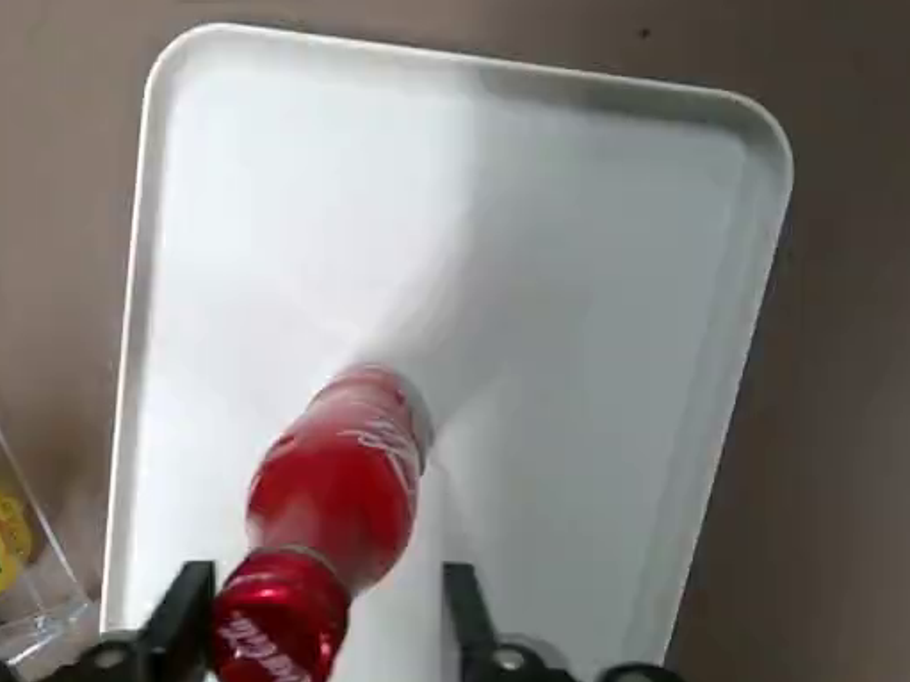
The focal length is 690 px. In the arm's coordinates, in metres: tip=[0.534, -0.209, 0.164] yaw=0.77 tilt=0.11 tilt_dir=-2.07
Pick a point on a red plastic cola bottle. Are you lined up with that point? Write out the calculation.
Red plastic cola bottle: pixel (332, 508)
Where the gripper would land: (331, 595)
Error right in the image ~ -0.004 m
Error up in the image ~ 0.011 m
Image right, in the arm's axes = (cos(yaw), sin(yaw)) = (cos(0.77), sin(0.77)) = (0.718, 0.696)
Image up, in the arm's axes = (-sin(yaw), cos(yaw)) = (-0.696, 0.718)
Move = error right * image right + error up * image up = -0.004 * (0.718, 0.696) + 0.011 * (-0.696, 0.718) = (-0.011, 0.005) m
Target = tip + move = (0.534, -0.209) + (-0.011, 0.005) = (0.523, -0.204) m
Distance to move = sqrt((-0.011)**2 + 0.005**2) = 0.012 m
Lined up (within 0.02 m)? 0.012 < 0.02, so yes
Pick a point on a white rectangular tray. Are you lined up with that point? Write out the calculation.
White rectangular tray: pixel (545, 241)
Where the gripper would land: (331, 595)
Error right in the image ~ 0.066 m
Error up in the image ~ 0.082 m
Image right, in the arm's axes = (cos(yaw), sin(yaw)) = (cos(0.77), sin(0.77)) = (0.718, 0.696)
Image up, in the arm's axes = (-sin(yaw), cos(yaw)) = (-0.696, 0.718)
Move = error right * image right + error up * image up = 0.066 * (0.718, 0.696) + 0.082 * (-0.696, 0.718) = (-0.010, 0.105) m
Target = tip + move = (0.534, -0.209) + (-0.010, 0.105) = (0.524, -0.104) m
Distance to move = sqrt((-0.010)**2 + 0.105**2) = 0.105 m
Lined up (within 0.02 m)? 0.105 >= 0.02, so no
